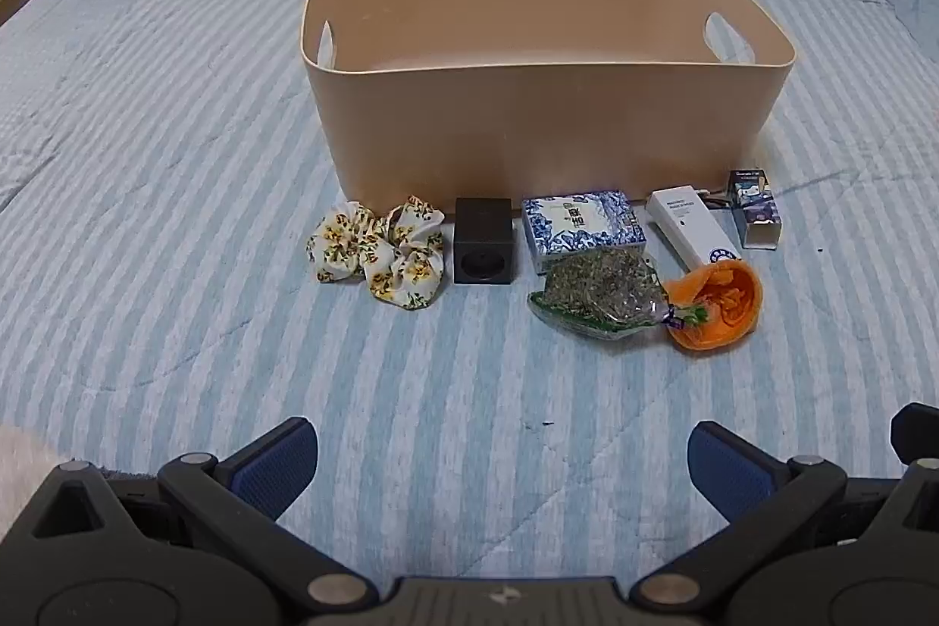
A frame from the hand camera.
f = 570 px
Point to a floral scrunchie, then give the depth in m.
x=380, y=253, 0.30 m
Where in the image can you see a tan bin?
x=542, y=121
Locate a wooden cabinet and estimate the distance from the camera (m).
no wooden cabinet in view
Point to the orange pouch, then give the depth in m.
x=719, y=306, 0.29 m
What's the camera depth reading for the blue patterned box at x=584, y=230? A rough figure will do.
about 0.31 m
